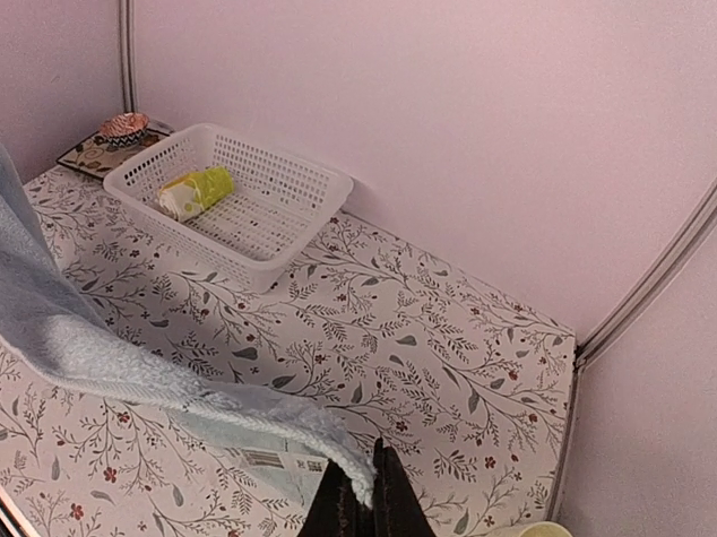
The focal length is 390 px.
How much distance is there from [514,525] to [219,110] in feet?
2.879

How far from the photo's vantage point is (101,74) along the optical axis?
0.711 metres

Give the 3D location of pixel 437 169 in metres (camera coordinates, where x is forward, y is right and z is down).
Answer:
(0.589, 0.124, -0.157)

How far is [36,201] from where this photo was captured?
1.886 feet

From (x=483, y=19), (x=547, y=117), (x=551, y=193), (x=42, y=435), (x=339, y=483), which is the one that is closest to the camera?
(x=339, y=483)

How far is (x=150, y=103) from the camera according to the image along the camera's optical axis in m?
0.811

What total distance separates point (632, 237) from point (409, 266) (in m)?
0.374

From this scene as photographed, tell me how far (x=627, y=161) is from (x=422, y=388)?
0.425 metres

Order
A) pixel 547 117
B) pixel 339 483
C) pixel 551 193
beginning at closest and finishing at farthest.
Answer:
pixel 339 483, pixel 547 117, pixel 551 193

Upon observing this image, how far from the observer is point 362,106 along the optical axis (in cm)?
58.4

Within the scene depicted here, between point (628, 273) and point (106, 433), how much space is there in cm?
76.7

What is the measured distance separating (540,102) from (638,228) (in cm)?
24.1

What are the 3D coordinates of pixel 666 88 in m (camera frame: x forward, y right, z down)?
(0.346, 0.395, -0.230)

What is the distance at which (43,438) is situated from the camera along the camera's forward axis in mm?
323

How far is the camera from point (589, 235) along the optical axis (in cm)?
52.1

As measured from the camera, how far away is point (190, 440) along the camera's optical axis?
15.05 inches

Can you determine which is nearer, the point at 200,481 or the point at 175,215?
the point at 200,481

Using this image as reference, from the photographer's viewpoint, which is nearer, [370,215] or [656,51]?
[656,51]

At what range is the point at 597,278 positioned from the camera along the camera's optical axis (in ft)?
1.808

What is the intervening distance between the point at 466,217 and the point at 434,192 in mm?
66

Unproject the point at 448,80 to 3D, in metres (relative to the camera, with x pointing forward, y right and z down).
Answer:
(0.496, 0.128, -0.268)

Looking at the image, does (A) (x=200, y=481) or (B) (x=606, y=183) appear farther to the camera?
(B) (x=606, y=183)

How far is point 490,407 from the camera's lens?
49.2 centimetres
